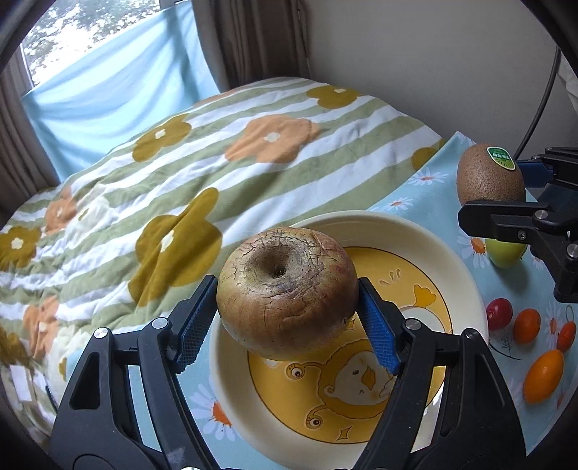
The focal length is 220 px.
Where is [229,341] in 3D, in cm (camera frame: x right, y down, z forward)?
(-4.0, 8.2, 13.2)

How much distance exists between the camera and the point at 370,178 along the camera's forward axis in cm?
48.5

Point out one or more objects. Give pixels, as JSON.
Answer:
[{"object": "oval orange tomato", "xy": [543, 376]}, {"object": "red cherry tomato", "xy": [499, 313]}, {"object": "green sticker", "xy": [501, 159]}, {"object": "small green fruit", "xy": [504, 253]}]

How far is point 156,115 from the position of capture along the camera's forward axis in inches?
39.89

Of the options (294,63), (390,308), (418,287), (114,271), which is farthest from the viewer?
(294,63)

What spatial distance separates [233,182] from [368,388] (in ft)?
1.55

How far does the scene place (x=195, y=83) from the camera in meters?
1.05

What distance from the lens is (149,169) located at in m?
0.62

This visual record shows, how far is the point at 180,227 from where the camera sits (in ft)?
1.43

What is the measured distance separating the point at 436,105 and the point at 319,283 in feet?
3.00

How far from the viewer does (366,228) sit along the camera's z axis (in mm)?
176

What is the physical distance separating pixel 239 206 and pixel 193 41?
1.09m

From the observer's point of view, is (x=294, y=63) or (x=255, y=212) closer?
(x=255, y=212)

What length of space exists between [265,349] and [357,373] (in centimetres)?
9.0

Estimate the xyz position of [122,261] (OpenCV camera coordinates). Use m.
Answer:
(-0.409, 0.099, 0.433)

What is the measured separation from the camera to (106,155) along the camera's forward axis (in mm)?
705

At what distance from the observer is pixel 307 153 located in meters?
0.57

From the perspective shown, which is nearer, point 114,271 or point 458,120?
point 114,271
